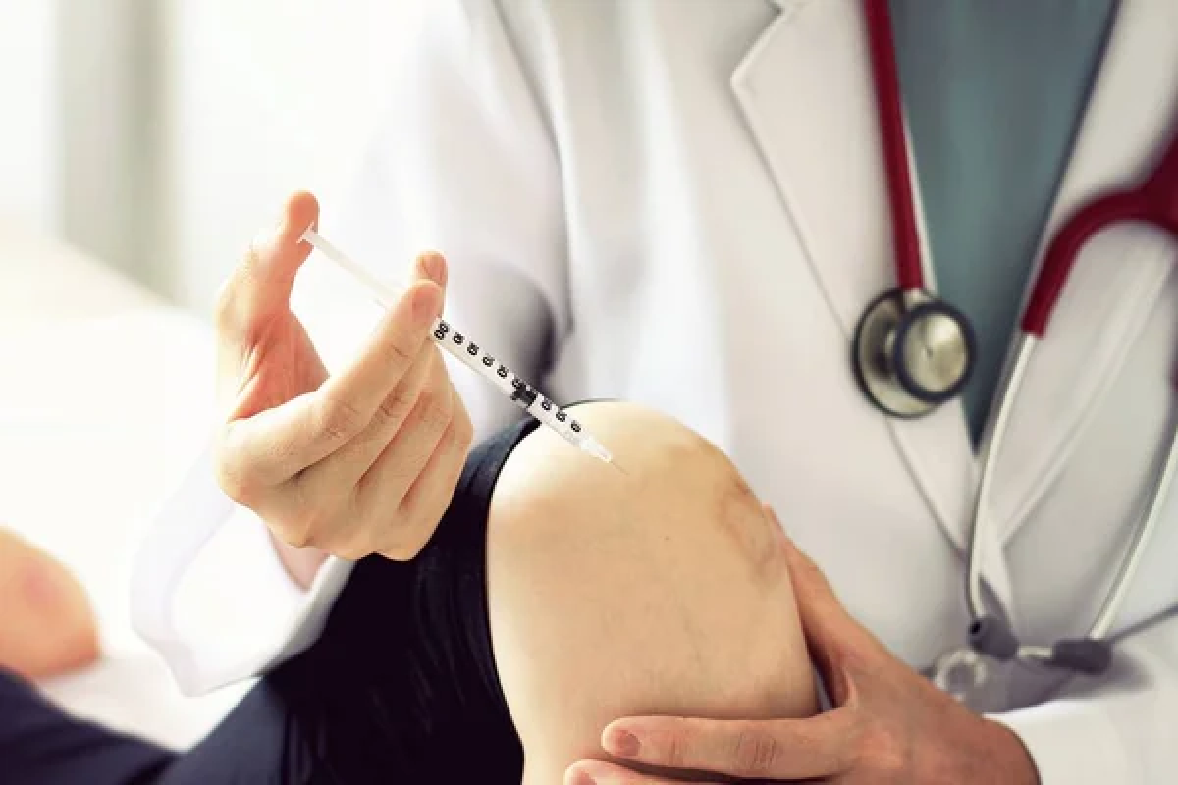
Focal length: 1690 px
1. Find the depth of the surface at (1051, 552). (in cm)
67.2 cm.
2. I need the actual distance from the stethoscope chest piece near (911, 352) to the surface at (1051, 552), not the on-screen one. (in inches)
4.6 in.
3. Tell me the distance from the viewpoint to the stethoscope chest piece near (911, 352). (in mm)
617 mm.
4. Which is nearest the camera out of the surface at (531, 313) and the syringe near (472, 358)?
The syringe near (472, 358).
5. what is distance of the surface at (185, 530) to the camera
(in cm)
63.3 cm.
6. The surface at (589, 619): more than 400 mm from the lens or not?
Yes.
